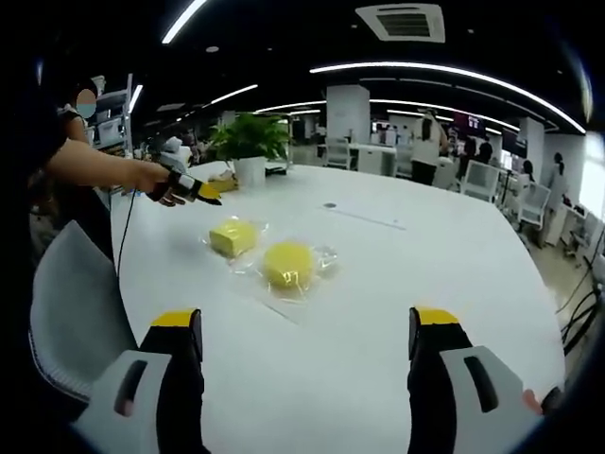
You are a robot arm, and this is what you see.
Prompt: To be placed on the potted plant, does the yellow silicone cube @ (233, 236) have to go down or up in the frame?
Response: up

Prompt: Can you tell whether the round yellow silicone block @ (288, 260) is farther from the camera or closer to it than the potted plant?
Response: closer

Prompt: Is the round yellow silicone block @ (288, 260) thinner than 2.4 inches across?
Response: no

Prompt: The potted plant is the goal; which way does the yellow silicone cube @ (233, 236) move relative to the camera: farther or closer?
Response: farther

